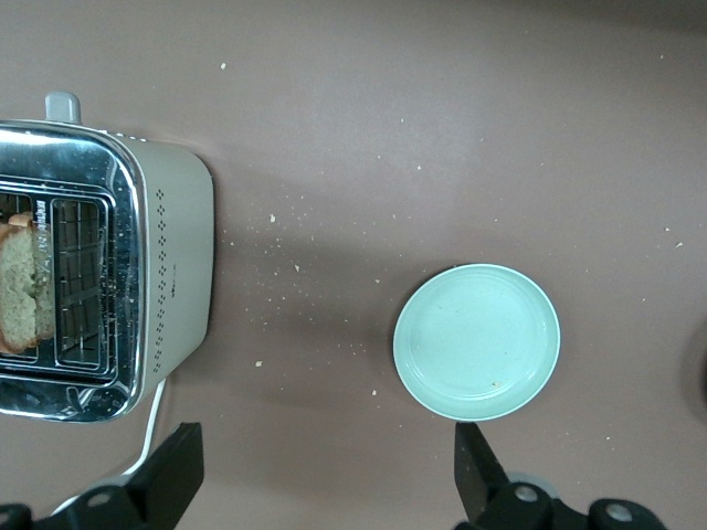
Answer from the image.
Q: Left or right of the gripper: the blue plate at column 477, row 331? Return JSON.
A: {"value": "right"}
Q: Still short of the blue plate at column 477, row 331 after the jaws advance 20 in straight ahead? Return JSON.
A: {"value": false}
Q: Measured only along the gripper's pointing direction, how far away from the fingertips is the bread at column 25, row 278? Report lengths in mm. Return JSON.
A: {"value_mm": 167}
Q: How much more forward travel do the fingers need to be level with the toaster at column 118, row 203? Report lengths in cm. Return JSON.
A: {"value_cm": 16.9}
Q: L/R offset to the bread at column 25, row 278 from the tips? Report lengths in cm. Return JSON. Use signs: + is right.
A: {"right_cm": -24.5}
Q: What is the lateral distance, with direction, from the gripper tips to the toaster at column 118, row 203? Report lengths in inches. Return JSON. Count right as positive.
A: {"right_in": -6.8}
